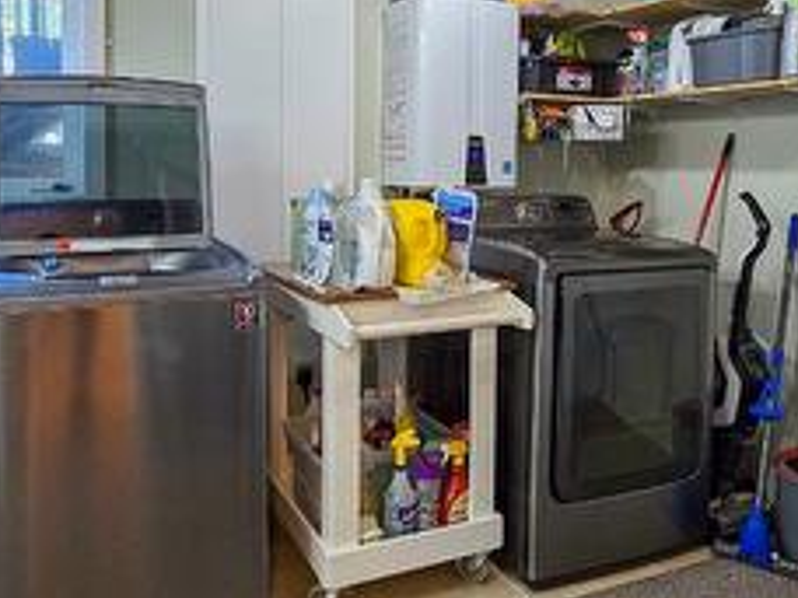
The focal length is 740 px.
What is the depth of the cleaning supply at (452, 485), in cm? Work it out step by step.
Opposite edges: (455, 434), (453, 523)
Real span: about 25.5 cm
Span in the image = sqrt((455 - 453)^2 + (523 - 434)^2) = 89 px
Depth = focal length * real span / span in the image = 740 * 25.5 / 89 = 212.0 cm
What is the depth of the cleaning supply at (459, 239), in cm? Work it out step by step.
Opposite edges: (462, 187), (462, 280)
Real span: about 27.2 cm
Span in the image = 280 - 187 = 93 px
Depth = focal length * real span / span in the image = 740 * 27.2 / 93 = 216.4 cm
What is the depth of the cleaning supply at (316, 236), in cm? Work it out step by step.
Opposite edges: (320, 184), (314, 286)
Real span: about 29.2 cm
Span in the image = sqrt((320 - 314)^2 + (286 - 184)^2) = 102 px
Depth = focal length * real span / span in the image = 740 * 29.2 / 102 = 211.8 cm
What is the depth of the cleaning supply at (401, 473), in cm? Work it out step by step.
Opposite edges: (402, 423), (400, 535)
Real span: about 30.8 cm
Span in the image = sqrt((402 - 400)^2 + (535 - 423)^2) = 112 px
Depth = focal length * real span / span in the image = 740 * 30.8 / 112 = 203.5 cm
